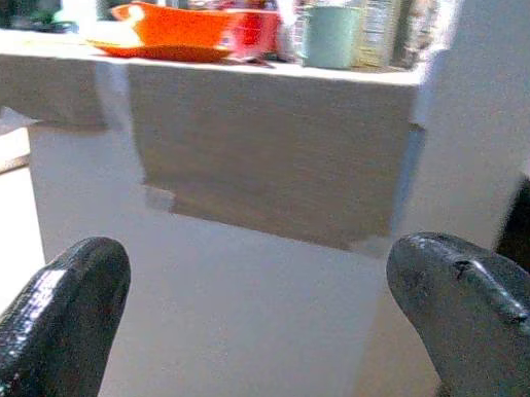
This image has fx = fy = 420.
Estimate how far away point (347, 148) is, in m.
0.439
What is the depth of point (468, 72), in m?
0.376
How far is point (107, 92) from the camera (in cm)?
52.8
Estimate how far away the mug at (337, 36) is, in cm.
61.4
